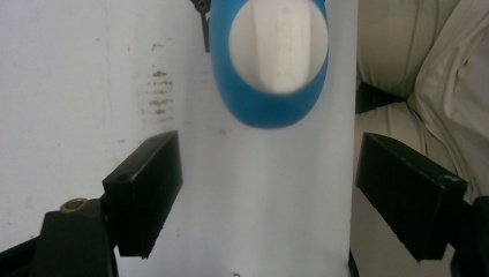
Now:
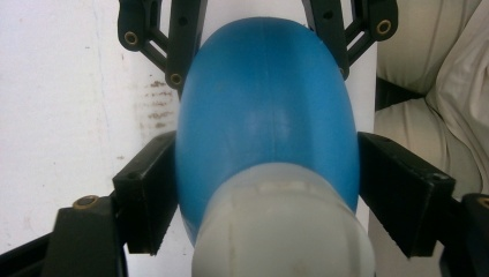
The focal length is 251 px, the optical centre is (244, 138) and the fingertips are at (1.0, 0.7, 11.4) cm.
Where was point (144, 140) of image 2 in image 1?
[145, 125]
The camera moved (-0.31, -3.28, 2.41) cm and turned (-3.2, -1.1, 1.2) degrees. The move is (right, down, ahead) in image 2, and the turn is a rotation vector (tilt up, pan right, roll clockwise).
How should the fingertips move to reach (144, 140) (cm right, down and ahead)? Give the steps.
Match in image 1: (145, 125)
Lens distortion: small
With the camera's turn undone = (145, 125) rotated by (3.2, 1.1, -1.2) degrees = (150, 113)
Shift in y = 113 - 140 = -27 px
Pixels from centre = 113 - 138 = -25 px
Depth = (focal length * move down - pixels from centre * move ahead) / shift = (251 * (-3.28) - (-25) * 2.41) / (-27) = (-823.28 - (-60.25)) / (-27) = -763.03 / (-27) = 28.3 cm
Right of the camera = (x - centre x) * depth / focal length = (144 - 244) * 28.3 / 251 = -11.3 cm
Down from the camera = (y - centre y) * depth / focal length = (140 - 138) * 28.3 / 251 = 0.2 cm
Offset = (right, down, depth) - fingertips = (-11.3, 0.2, 28.3) - (1.0, 0.7, 11.4) = (-12.3, -0.5, 16.9) cm
Between the fingers? no
